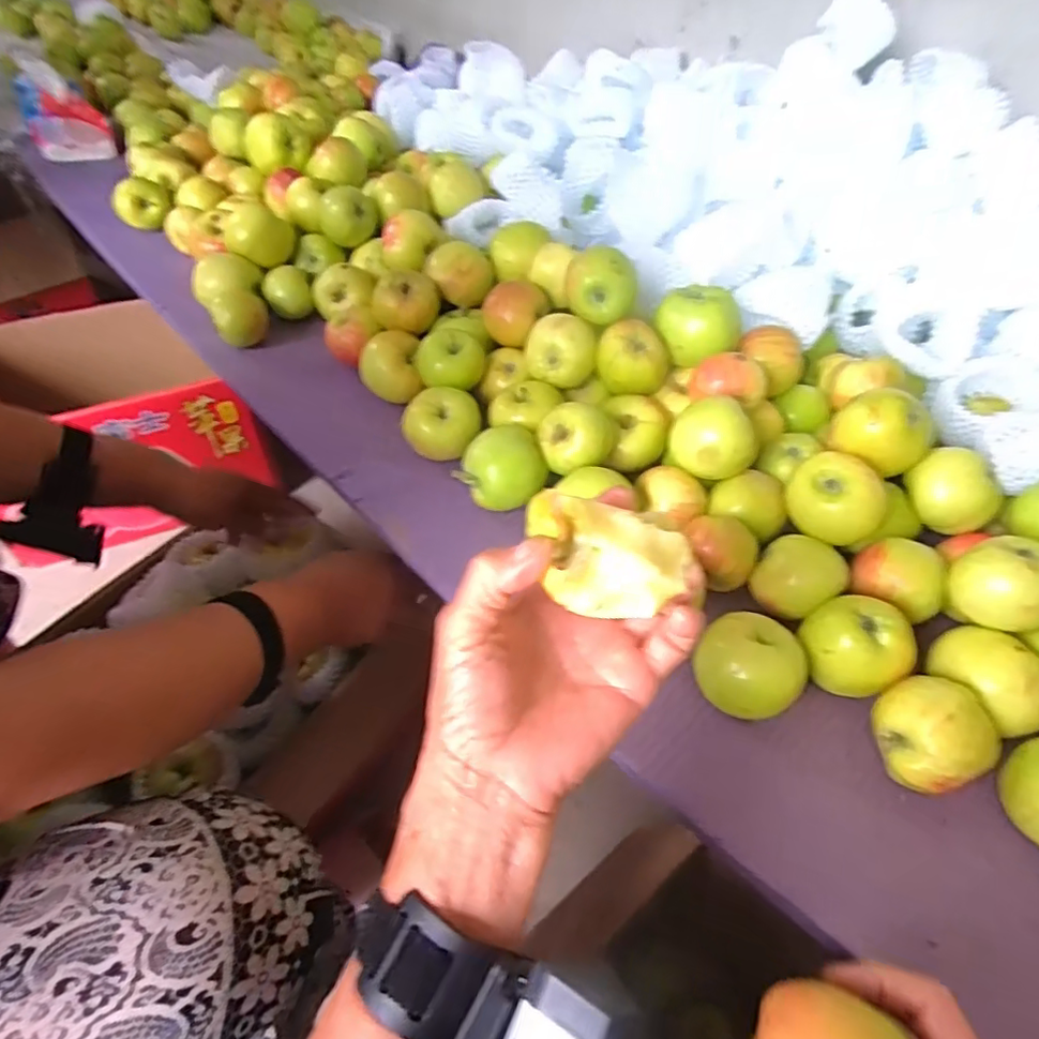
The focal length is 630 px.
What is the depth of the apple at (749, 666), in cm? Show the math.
Edges: (692, 666), (808, 666)
Physical size ≈ 7.5 cm
Apparent size = 808 - 692 = 116 px
Depth = focal length * physical size / apparent size = 630 * 7.5 / 116 = 40.7 cm
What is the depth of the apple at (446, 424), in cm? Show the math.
Edges: (401, 424), (482, 424)
Physical size ≈ 7.0 cm
Apparent size = 482 - 401 = 81 px
Depth = focal length * physical size / apparent size = 630 * 7.0 / 81 = 54.4 cm
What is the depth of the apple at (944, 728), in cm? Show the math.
Edges: (873, 734), (1000, 735)
Physical size ≈ 7.7 cm
Apparent size = sqrt((1000 - 873)^2 + (735 - 734)^2) = 127 px
Depth = focal length * physical size / apparent size = 630 * 7.7 / 127 = 38.2 cm
